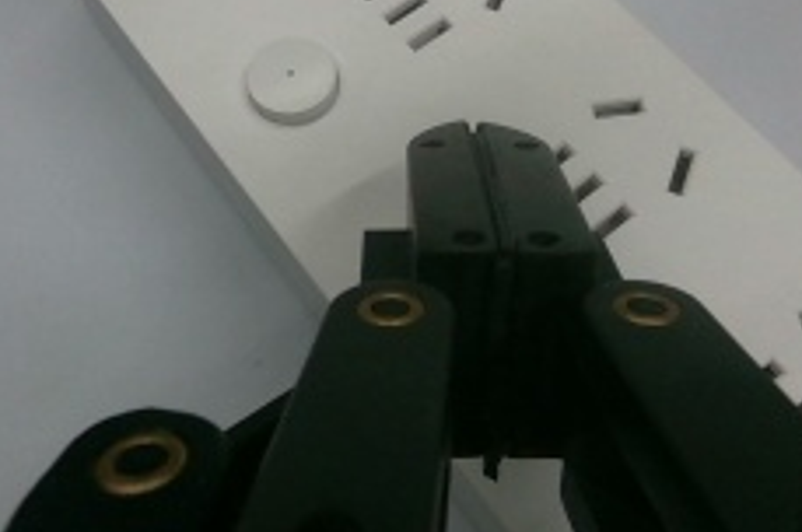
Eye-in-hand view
(1) Any idea how wide the round button seen at <292, 68> is? Use a full sentence.
Solution: A gripper closing on the round button seen at <292, 68> needs an opening of about 0.014 m.
